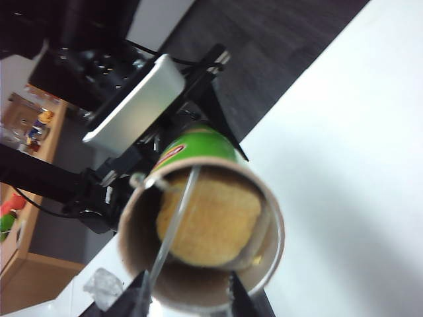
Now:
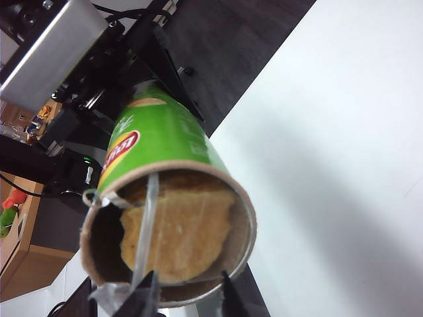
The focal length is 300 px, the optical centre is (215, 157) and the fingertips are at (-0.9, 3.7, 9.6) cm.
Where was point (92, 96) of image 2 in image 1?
[149, 132]
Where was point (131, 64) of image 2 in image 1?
[184, 106]
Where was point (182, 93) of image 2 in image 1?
[225, 128]
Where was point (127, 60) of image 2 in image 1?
[183, 104]
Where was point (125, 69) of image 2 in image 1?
[180, 110]
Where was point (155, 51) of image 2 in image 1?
[209, 97]
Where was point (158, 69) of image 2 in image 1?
[208, 111]
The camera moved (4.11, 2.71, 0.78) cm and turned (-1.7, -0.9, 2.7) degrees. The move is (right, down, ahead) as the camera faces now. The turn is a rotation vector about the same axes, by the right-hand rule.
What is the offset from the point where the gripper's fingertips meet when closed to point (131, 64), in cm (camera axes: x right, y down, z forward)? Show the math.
In image 1: (184, 106)
Lens distortion: small
Without the rotation = (184, 106) rotated by (1.7, 0.9, -2.7) degrees = (186, 98)
Shift in x = 186 - 131 = 55 px
Pixels from centre = 186 - 215 = -29 px
Depth = (focal length * move right - pixels from centre * move ahead) / shift = (300 * 4.11 - (-29) * 0.78) / 55 = (1233 - (-22.62)) / 55 = 1255.62 / 55 = 22.8 cm
Right of the camera = (x - centre x) * depth / focal length = (131 - 215) * 22.8 / 300 = -6.4 cm
Down from the camera = (y - centre y) * depth / focal length = (64 - 157) * 22.8 / 300 = -7.1 cm
Offset = (right, down, depth) - fingertips = (-6.4, -7.1, 22.8) - (-0.9, 3.7, 9.6) = (-5.5, -10.8, 13.2) cm
Would closing now pinch that exact spot? no
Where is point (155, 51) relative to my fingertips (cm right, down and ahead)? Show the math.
In image 1: (209, 97)
Lens distortion: small
Without the rotation = (209, 97) rotated by (1.7, 0.9, -2.7) degrees = (211, 88)
Shift in x = 211 - 155 = 56 px
Pixels from centre = 211 - 215 = -4 px
Depth = (focal length * move right - pixels from centre * move ahead) / shift = (300 * 4.11 - (-4) * 0.78) / 56 = (1233 - (-3.12)) / 56 = 1236.12 / 56 = 22.1 cm
Right of the camera = (x - centre x) * depth / focal length = (155 - 215) * 22.1 / 300 = -4.4 cm
Down from the camera = (y - centre y) * depth / focal length = (51 - 157) * 22.1 / 300 = -7.8 cm
Offset = (right, down, depth) - fingertips = (-4.4, -7.8, 22.1) - (-0.9, 3.7, 9.6) = (-3.5, -11.5, 12.5) cm
Would closing now pinch that exact spot? no
